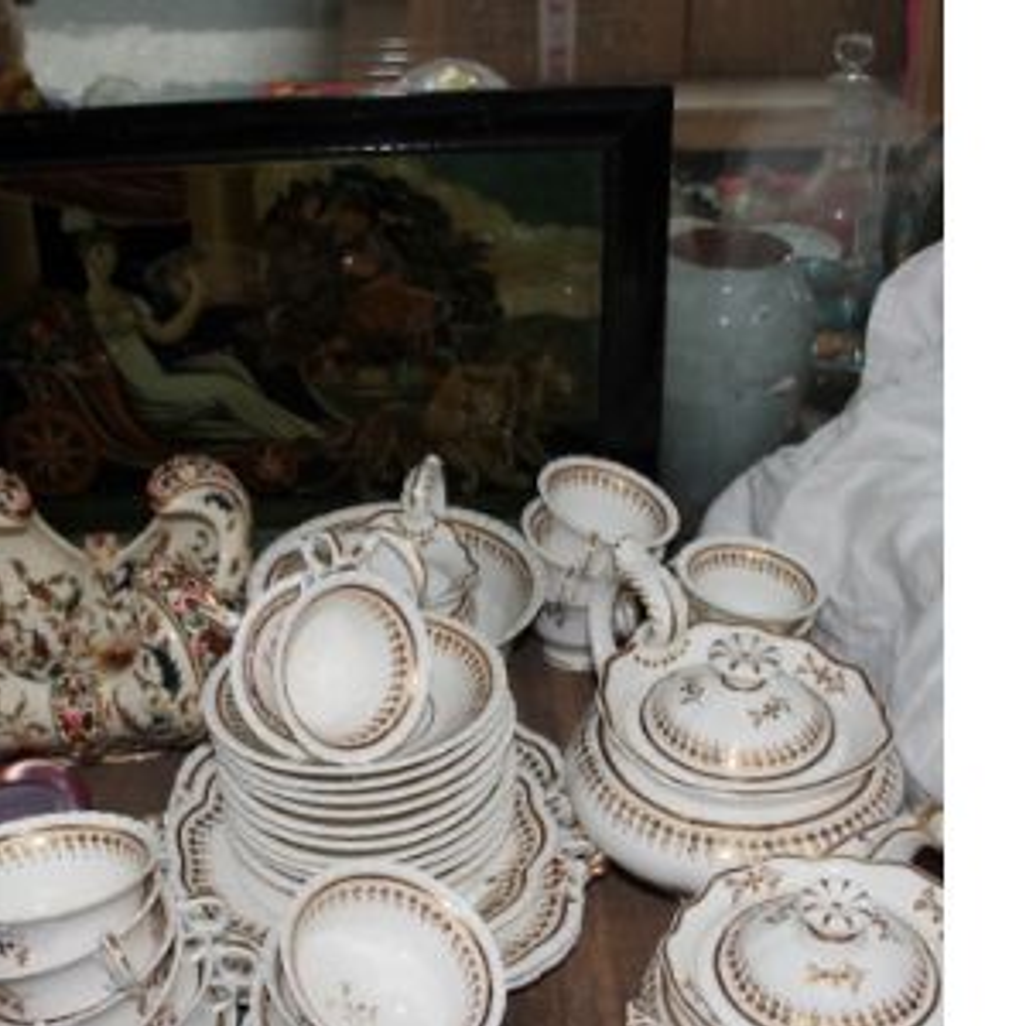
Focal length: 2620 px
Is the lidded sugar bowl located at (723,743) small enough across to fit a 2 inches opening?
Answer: no
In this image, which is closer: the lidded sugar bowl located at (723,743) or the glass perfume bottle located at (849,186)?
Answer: the lidded sugar bowl
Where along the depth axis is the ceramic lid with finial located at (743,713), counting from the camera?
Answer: 45.6 inches
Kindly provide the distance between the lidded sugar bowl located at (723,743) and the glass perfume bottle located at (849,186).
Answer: 19.1 inches
